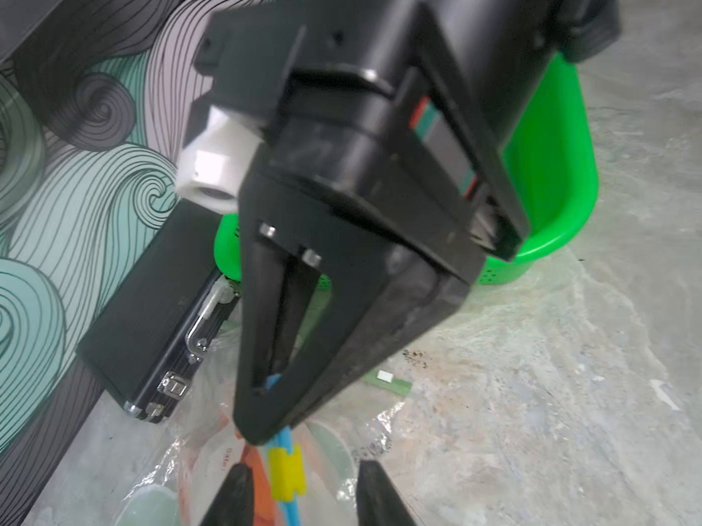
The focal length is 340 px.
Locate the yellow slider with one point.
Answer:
[285, 474]

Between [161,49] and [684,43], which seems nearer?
[684,43]

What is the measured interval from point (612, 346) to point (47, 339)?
0.679m

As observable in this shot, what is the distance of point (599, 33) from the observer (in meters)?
0.089

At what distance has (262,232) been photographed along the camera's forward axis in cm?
9.8

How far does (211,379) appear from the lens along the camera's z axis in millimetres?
417

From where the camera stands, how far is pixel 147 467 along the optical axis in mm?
389

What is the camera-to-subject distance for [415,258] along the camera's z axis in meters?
0.075

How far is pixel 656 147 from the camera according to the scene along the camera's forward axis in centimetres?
37.7

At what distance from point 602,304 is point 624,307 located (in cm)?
1.4

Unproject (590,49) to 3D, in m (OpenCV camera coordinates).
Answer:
(0.055, -0.046, 0.090)

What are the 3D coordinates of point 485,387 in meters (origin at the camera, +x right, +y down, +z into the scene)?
(0.116, 0.105, 0.313)

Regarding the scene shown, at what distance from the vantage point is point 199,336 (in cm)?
41.7

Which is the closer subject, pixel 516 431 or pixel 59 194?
pixel 516 431

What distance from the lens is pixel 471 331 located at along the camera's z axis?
1.122 feet

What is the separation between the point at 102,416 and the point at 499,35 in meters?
0.619

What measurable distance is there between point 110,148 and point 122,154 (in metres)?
0.019
